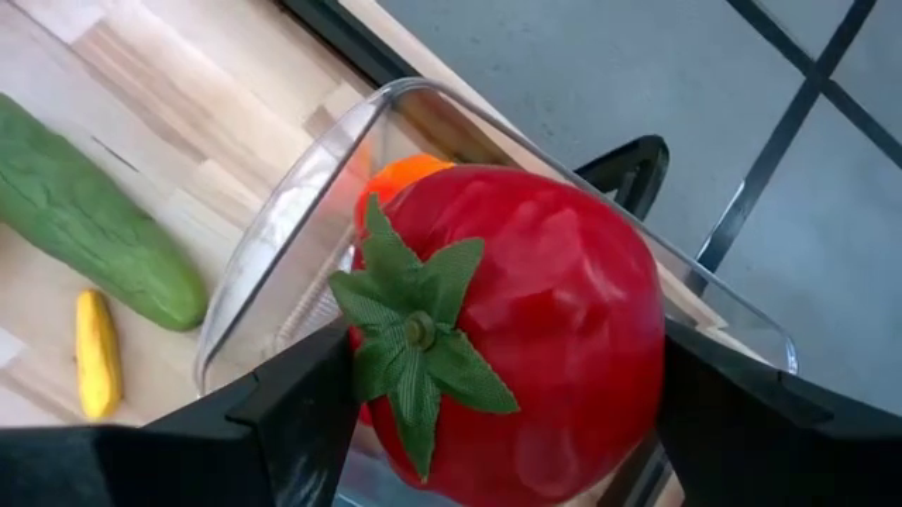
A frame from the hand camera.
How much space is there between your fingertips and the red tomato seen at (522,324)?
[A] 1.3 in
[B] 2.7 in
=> A
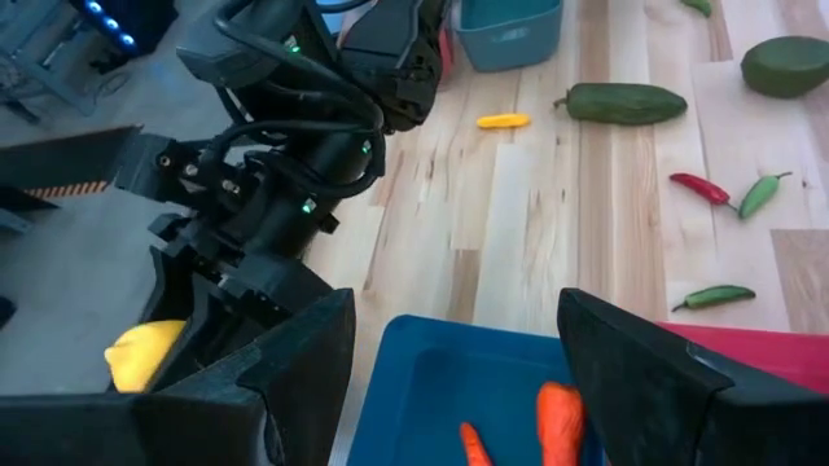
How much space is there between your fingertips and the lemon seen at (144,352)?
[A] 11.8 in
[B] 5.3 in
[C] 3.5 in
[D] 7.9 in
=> D
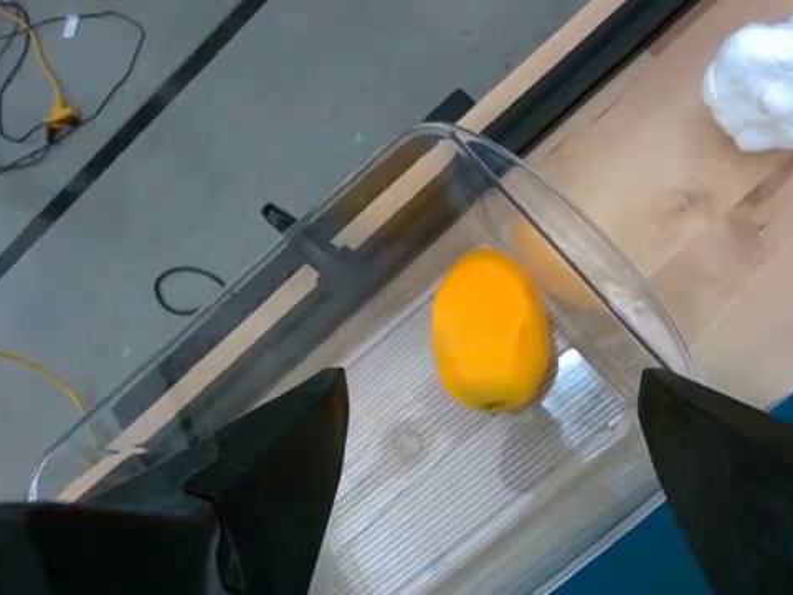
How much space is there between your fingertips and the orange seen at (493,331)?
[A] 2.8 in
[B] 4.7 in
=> B
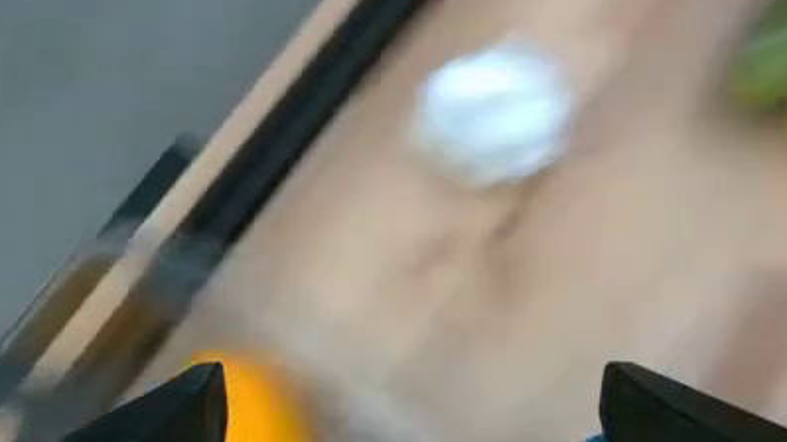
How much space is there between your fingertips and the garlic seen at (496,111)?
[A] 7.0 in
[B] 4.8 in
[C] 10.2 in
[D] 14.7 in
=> A
